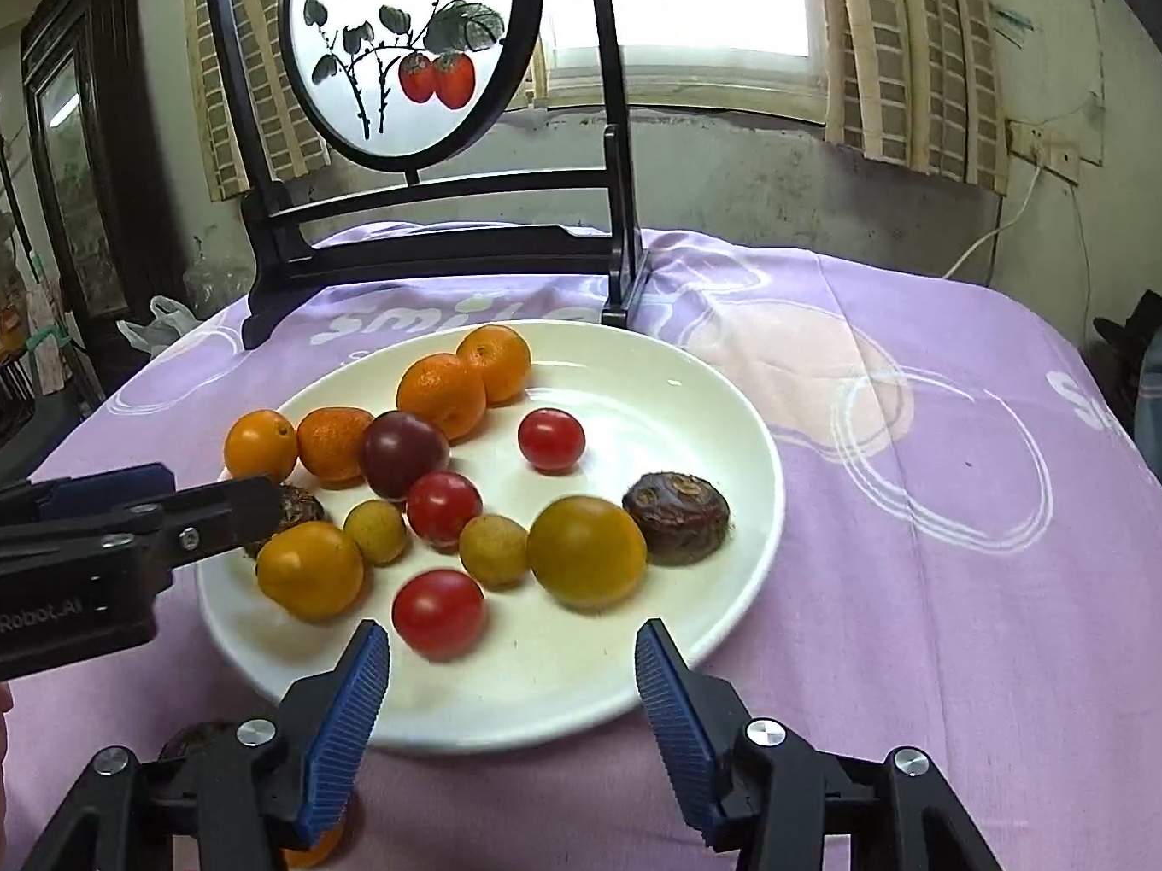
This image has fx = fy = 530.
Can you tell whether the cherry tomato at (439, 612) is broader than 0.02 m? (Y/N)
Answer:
Y
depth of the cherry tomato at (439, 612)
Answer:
16.7 cm
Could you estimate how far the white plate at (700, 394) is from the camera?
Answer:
24.4 cm
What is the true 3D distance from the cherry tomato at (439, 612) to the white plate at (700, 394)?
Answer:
16.5 cm
